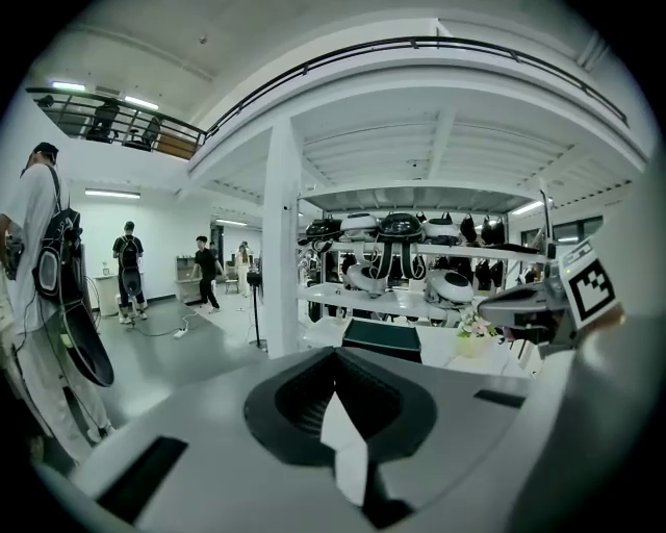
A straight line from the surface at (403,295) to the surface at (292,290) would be 0.96 metres long.
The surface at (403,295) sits 1.28 metres from the camera.
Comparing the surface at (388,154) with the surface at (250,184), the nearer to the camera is the surface at (388,154).
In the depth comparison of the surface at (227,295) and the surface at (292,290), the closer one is the surface at (292,290).
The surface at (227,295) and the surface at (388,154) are 5.50 metres apart.
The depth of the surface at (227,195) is 2.96 metres.
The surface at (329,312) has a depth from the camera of 2.11 metres.
